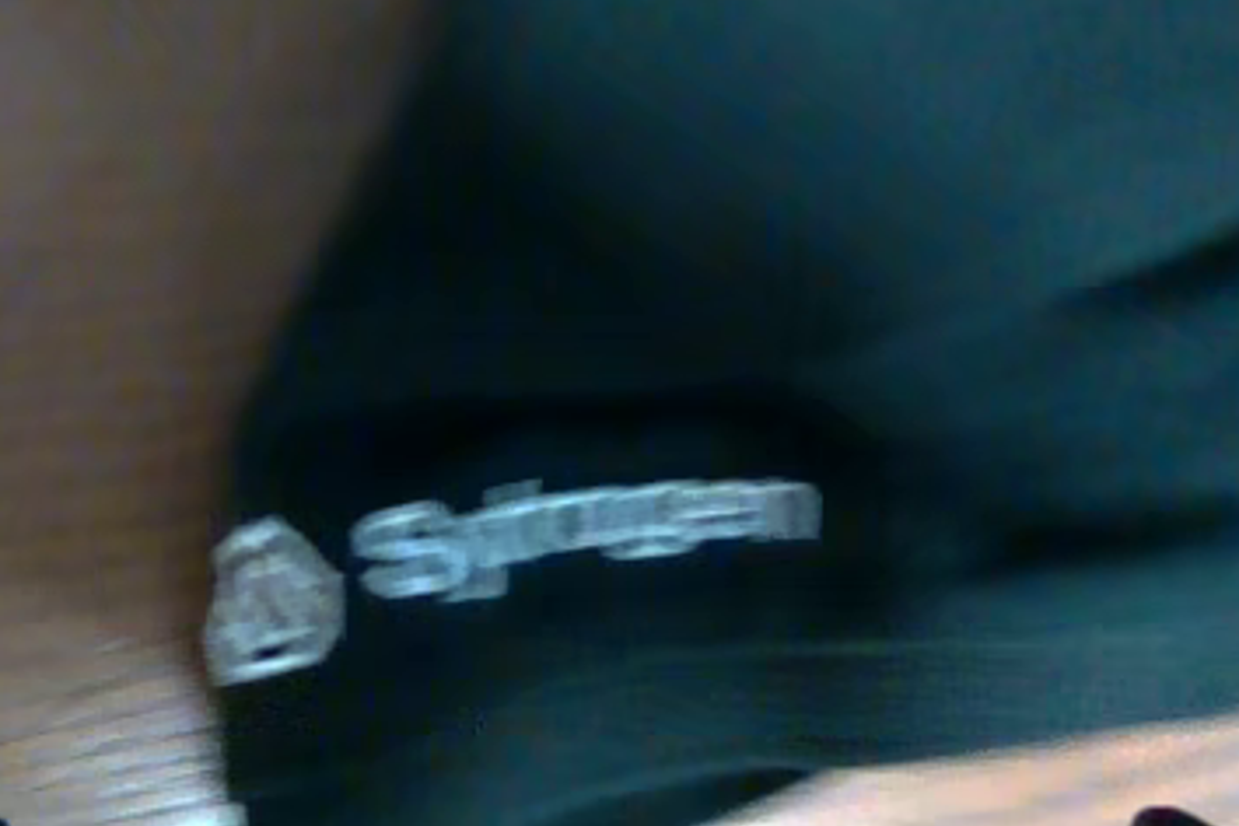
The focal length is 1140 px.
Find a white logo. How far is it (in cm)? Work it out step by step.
Location: (274, 614)
Edge pixels: (273, 519), (273, 673)
Size in the image = 673 - 519 = 154 px
Real size ≈ 1.6 cm
Depth = focal length · real size / size in the image = 1140 · 1.6 / 154 = 11.8 cm
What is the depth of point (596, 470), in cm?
13.1
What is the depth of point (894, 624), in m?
0.139
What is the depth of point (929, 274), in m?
0.139
